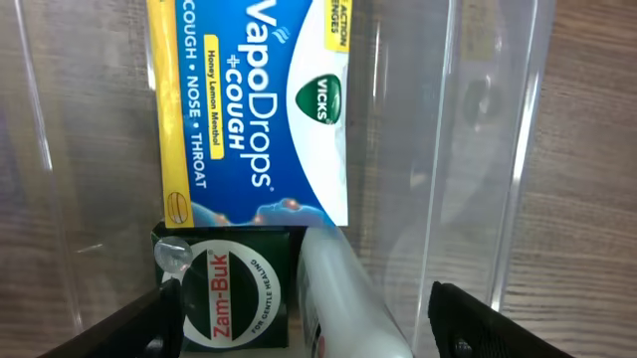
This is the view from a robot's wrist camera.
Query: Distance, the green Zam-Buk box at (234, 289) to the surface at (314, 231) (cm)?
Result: 4.4cm
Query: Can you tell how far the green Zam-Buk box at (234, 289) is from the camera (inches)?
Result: 5.6in
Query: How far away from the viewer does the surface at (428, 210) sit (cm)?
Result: 18.3cm
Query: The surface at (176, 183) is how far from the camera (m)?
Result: 0.132m
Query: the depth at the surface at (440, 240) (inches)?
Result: 7.4in
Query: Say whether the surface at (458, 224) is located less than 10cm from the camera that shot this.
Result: no
